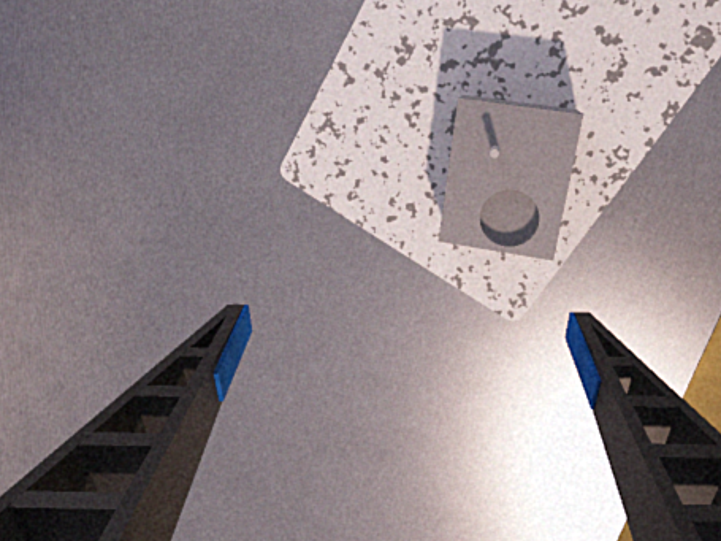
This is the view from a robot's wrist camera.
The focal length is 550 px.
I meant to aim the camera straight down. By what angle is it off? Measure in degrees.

approx. 25°

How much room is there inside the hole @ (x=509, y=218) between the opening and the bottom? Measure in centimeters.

approx. 0.9 cm

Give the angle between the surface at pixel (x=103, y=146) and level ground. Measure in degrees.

approx. 0°

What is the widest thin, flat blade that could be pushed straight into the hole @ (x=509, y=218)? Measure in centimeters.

approx. 4.7 cm

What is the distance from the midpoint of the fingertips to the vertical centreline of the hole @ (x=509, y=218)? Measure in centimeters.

approx. 5.3 cm

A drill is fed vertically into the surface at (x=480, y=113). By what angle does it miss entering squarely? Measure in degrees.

approx. 0°

